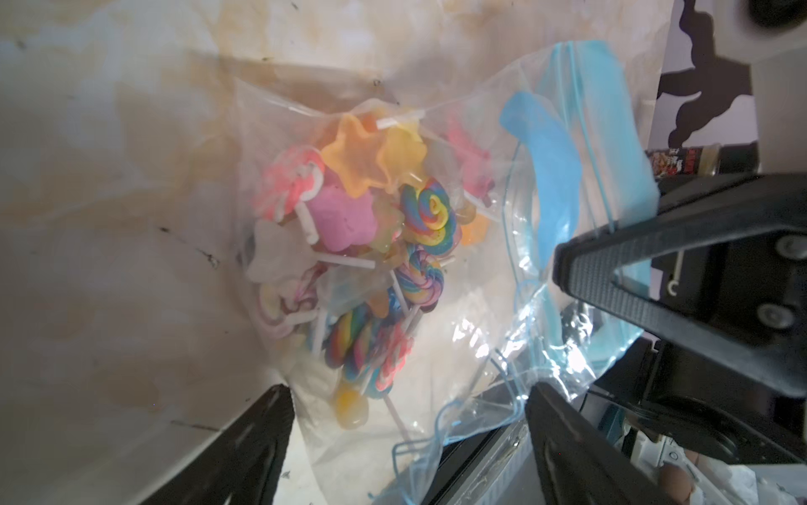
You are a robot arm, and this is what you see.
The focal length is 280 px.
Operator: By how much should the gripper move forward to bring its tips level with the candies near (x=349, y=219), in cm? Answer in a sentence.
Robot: The remaining forward travel before the fingers are even with the candies near (x=349, y=219) is 2.4cm.
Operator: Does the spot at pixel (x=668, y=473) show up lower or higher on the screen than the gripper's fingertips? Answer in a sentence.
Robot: In the image, the spot at pixel (x=668, y=473) appears lower than the gripper's fingertips.
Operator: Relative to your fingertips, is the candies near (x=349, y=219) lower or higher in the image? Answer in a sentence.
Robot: In the image, the candies near (x=349, y=219) appears higher than the fingertips.
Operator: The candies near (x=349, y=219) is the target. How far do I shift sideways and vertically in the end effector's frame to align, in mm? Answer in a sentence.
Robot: In gripper coordinates, pointing the fingers straight at the candies near (x=349, y=219) calls for a shift of 18mm left and 53mm up.
